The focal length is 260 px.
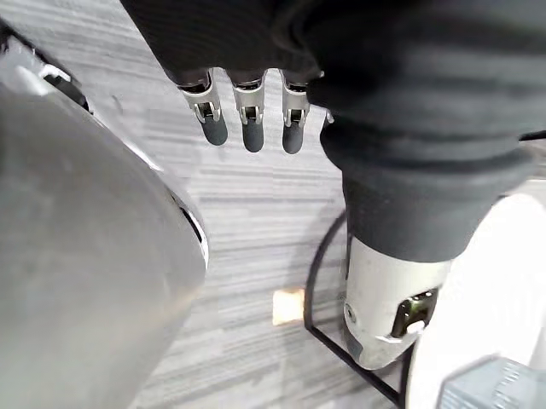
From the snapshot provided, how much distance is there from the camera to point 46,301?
121 millimetres

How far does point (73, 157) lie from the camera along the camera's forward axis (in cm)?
15.7

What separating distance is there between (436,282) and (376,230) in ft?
0.086

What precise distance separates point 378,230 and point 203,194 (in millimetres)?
572

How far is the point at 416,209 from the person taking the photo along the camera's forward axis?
65mm

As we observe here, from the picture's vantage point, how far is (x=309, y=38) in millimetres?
58

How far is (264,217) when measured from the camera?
0.685 meters

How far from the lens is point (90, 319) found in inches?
5.53

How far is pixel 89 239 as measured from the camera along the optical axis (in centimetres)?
14.6

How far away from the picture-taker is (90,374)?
0.473ft

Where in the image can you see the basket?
[496,388]

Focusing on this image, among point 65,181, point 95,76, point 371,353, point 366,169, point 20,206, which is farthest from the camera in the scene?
point 95,76

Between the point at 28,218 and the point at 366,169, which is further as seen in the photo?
the point at 28,218

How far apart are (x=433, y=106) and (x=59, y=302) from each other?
0.170 meters

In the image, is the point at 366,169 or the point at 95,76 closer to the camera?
the point at 366,169

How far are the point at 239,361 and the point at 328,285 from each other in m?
0.339

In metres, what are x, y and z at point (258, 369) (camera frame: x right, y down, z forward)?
(-0.061, 0.456, 0.751)

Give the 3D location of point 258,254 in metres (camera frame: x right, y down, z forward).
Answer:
(-0.059, 0.113, 0.694)
